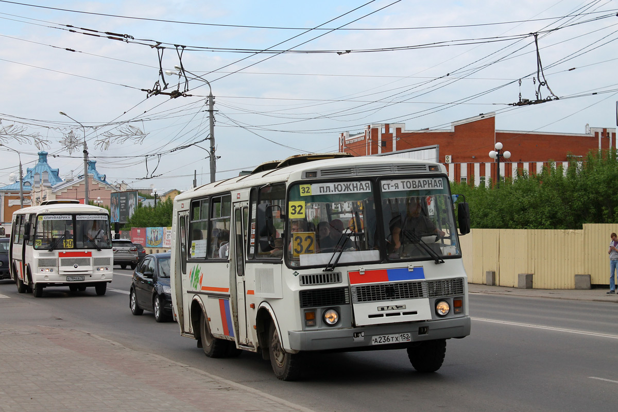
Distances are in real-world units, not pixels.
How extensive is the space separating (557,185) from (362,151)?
42143mm

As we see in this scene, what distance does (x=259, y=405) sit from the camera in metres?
7.00

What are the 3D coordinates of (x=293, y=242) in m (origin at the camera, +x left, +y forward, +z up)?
(0.18, 8.30, -0.41)

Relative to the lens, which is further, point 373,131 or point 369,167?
point 373,131

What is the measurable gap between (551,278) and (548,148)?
150 ft

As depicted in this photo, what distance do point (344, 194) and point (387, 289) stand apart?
1190 mm

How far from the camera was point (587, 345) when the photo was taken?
35.9 ft

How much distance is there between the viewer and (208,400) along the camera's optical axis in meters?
7.28

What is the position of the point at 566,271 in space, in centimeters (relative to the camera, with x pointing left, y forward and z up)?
(-870, 2458, -220)

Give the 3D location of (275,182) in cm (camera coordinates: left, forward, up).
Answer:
(40, 879, 29)

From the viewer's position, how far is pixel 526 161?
2616 inches

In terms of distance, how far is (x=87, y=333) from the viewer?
44.9ft

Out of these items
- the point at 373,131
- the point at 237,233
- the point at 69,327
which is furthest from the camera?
the point at 373,131

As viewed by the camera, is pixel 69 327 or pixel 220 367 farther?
pixel 69 327

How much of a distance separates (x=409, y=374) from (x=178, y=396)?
3139 mm

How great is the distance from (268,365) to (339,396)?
2665 millimetres

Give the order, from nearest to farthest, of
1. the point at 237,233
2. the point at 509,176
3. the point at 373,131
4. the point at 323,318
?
1. the point at 323,318
2. the point at 237,233
3. the point at 509,176
4. the point at 373,131

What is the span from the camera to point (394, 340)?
8.22 metres

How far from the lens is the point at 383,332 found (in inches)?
321

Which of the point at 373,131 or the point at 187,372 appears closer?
the point at 187,372

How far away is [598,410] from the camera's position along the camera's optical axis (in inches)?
270

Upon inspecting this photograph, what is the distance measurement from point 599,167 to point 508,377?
61.1 ft

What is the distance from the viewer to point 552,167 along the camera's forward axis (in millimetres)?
27047
